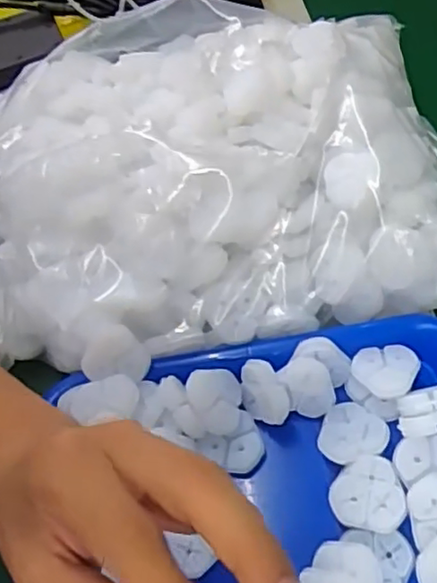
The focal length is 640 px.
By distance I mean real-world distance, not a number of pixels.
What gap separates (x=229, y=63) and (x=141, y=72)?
6.8 centimetres

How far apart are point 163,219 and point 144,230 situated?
14mm

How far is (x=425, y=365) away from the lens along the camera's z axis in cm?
36.1

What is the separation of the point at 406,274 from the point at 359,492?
0.12 metres

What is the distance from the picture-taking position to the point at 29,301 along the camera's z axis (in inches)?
15.66

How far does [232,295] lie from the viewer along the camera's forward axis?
0.37 m

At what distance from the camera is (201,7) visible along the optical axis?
0.44 metres

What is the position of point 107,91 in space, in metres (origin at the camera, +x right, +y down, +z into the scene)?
(-0.077, -0.140, 0.445)

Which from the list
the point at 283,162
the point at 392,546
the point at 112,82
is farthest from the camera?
the point at 112,82

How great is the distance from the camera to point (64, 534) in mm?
239

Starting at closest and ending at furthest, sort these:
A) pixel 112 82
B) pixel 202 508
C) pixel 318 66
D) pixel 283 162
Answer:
pixel 202 508 → pixel 283 162 → pixel 318 66 → pixel 112 82

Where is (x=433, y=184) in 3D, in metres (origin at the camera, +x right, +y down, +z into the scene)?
(0.132, -0.065, 0.379)

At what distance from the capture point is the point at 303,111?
0.40m

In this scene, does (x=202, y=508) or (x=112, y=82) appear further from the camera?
(x=112, y=82)

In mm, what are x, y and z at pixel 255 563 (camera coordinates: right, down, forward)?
(11, 79, 190)

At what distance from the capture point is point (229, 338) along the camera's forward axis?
37.4 centimetres

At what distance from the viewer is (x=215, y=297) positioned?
373 millimetres

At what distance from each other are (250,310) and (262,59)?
17.3cm

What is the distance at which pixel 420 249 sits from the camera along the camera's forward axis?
35.2cm

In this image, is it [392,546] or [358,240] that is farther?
[358,240]

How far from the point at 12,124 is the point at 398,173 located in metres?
0.28

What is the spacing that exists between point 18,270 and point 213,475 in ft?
0.78
